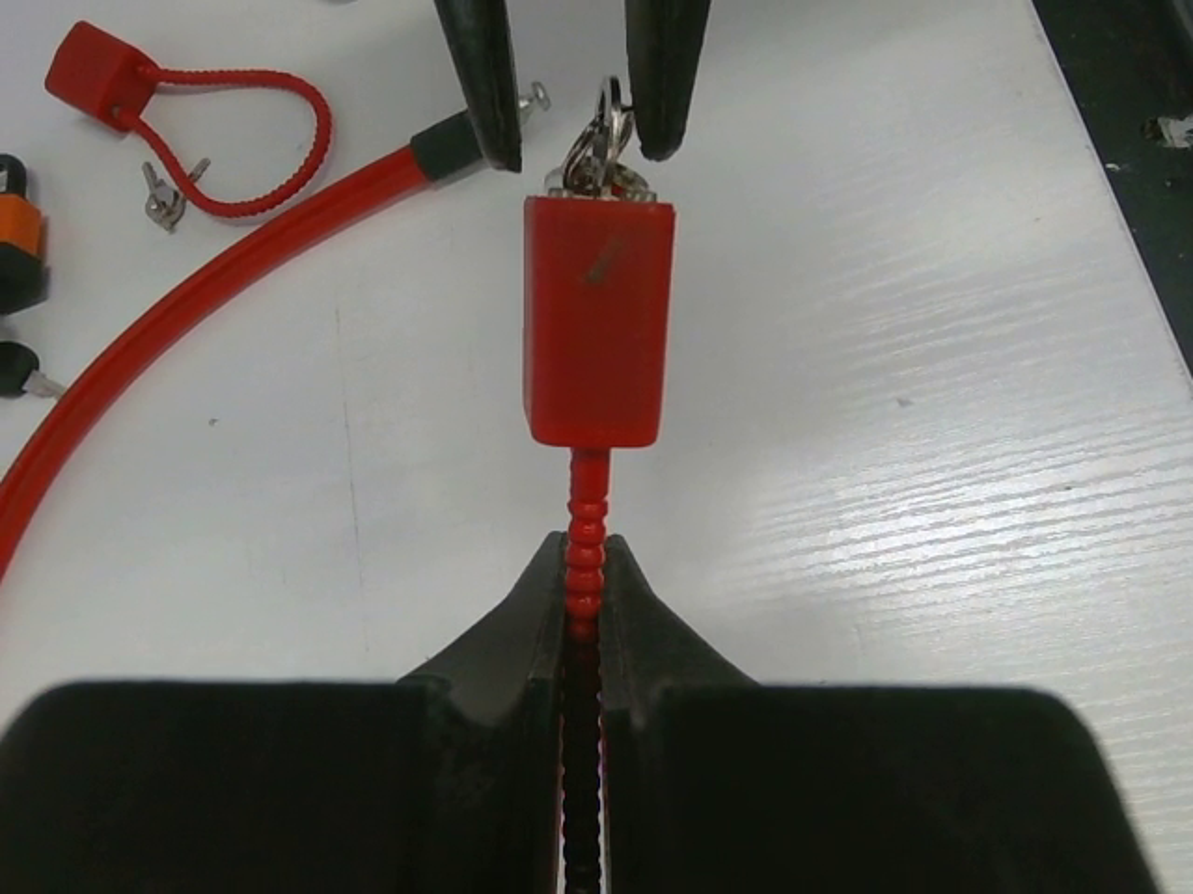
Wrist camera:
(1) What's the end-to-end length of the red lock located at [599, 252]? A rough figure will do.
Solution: 3 centimetres
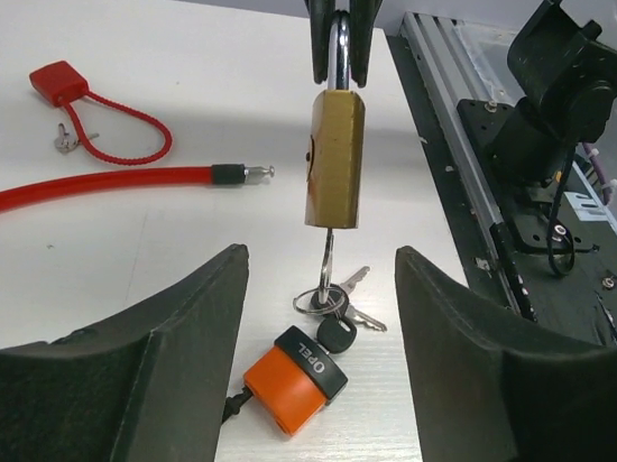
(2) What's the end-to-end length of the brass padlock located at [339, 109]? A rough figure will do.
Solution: 4 centimetres
